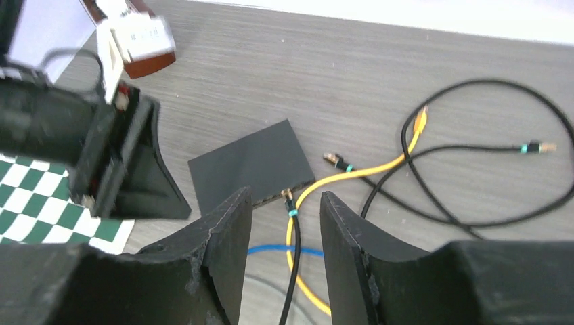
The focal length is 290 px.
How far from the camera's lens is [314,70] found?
48.6 cm

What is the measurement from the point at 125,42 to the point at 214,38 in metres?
0.38

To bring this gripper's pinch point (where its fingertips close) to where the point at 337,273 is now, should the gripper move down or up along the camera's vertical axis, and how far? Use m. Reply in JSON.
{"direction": "down", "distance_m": 0.019}

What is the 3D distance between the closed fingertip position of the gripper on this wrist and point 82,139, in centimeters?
16.3

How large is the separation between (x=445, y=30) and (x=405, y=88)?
0.14 m

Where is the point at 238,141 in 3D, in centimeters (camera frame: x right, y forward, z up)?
(-7.2, 42.3, 3.1)

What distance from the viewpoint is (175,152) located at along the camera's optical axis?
18.28 inches

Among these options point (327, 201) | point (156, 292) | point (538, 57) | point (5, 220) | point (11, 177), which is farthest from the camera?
point (11, 177)

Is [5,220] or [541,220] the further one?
[5,220]

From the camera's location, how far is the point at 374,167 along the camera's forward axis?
0.40m

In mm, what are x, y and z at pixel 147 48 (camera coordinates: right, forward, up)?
(-103, 212, 84)

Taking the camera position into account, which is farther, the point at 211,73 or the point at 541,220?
the point at 211,73

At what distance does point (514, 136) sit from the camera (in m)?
0.39

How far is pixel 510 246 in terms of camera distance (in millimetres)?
34

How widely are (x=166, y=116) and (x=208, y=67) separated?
11.8 cm

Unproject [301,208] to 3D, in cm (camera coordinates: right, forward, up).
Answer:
(1.7, 39.5, -6.0)

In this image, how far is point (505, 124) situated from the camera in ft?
1.30

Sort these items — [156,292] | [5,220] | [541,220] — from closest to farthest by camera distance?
[156,292] → [541,220] → [5,220]

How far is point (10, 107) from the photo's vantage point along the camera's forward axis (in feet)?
0.61

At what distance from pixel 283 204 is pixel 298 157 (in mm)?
68

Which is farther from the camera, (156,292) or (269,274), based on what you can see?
(269,274)

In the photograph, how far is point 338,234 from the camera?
93mm

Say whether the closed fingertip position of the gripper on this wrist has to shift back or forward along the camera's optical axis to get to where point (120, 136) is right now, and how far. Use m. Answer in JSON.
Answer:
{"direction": "forward", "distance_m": 0.073}

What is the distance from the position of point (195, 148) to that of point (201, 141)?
0.045ft

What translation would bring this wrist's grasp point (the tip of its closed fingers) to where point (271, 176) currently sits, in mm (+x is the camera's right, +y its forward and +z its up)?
(-20, 246, 0)

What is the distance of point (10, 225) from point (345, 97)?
0.56 metres

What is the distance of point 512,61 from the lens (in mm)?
433
